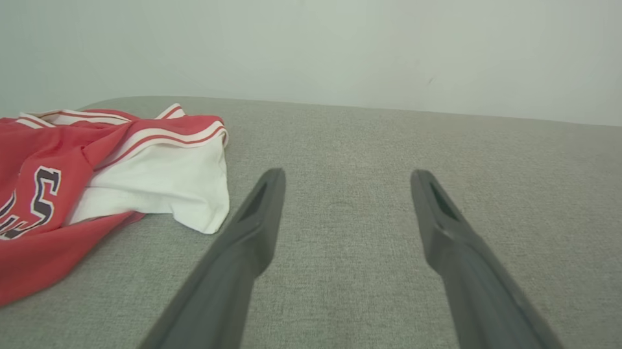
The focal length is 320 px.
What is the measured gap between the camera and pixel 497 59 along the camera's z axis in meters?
0.591

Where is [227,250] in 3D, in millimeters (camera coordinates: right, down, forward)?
(-20, 18, 76)

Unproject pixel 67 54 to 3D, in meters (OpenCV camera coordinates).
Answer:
(-0.461, -0.229, 0.603)

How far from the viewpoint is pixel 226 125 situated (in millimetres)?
379

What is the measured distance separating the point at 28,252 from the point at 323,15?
53.6cm

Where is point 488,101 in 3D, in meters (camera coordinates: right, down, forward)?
(0.381, -0.158, 0.639)

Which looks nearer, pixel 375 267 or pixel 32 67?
pixel 375 267

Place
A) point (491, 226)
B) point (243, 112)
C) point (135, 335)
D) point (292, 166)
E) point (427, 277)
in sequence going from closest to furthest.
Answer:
point (135, 335) → point (427, 277) → point (491, 226) → point (292, 166) → point (243, 112)

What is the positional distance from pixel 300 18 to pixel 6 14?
534 mm

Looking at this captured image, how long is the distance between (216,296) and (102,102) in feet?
1.752

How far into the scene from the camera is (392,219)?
25.0 centimetres

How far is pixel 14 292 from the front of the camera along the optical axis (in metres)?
0.188

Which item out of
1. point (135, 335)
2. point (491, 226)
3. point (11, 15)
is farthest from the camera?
point (11, 15)

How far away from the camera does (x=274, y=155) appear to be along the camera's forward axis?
0.320m

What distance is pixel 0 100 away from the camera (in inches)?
25.66

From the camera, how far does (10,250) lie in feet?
0.590

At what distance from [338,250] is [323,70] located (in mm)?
468

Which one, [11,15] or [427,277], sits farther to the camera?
[11,15]

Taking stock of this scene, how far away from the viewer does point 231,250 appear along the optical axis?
0.077 meters

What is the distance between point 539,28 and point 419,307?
64.2 centimetres

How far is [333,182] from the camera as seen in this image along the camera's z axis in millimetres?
286

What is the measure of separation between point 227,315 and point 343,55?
0.595 metres

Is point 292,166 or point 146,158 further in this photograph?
point 292,166
